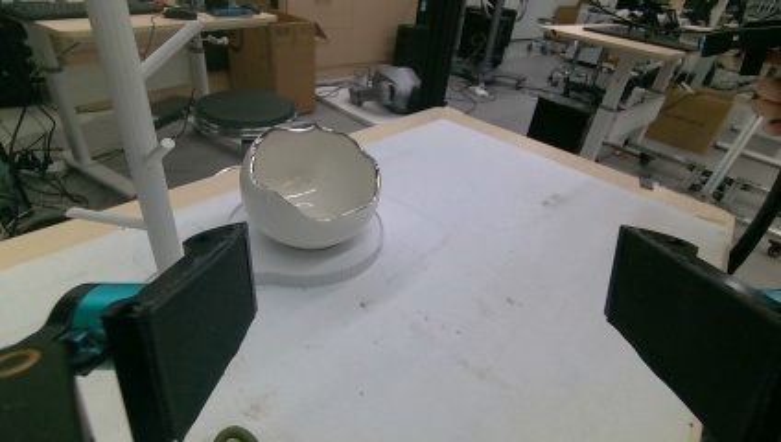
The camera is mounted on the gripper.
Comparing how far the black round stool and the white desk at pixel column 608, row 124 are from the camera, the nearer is the black round stool.
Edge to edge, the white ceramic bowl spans 130 mm.
